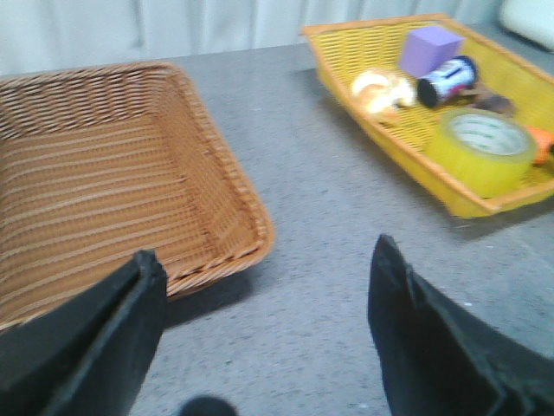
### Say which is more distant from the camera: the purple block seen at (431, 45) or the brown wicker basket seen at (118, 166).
The purple block, I'd say.

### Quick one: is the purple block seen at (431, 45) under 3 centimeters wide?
no

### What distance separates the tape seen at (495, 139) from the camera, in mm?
Its depth is about 505 millimeters.

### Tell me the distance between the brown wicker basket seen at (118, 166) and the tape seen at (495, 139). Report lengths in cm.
Straight line: 43.4 centimeters.

